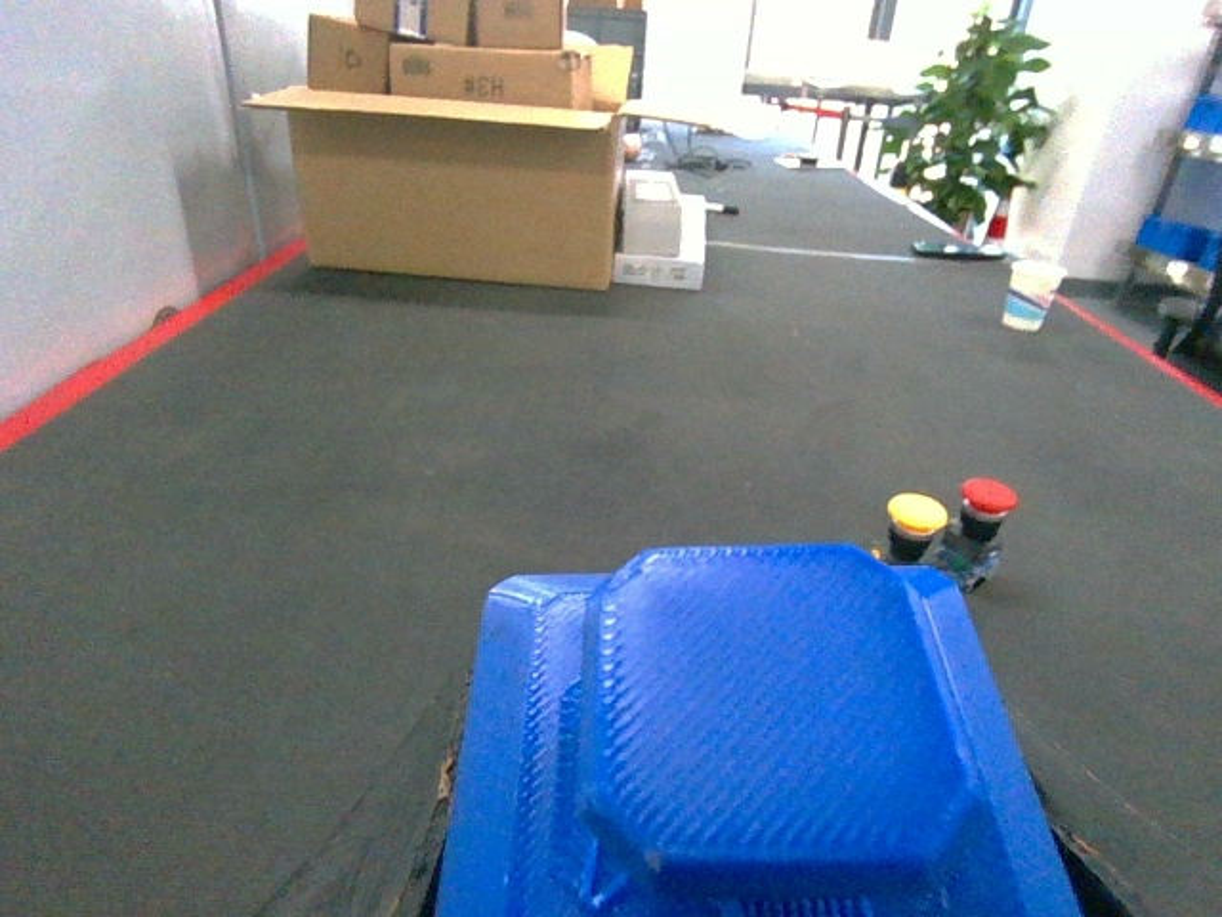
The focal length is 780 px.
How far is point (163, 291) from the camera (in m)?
0.954
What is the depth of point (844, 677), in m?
0.068
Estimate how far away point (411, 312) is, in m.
1.031
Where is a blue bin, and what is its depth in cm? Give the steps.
Location: (715, 730)
Edges: (466, 730), (1009, 730)
Size in the image = 1009 - 466 = 543 px
Real size ≈ 4.9 cm
Depth = focal length × real size / size in the image = 780 × 4.9 / 543 = 7.0 cm
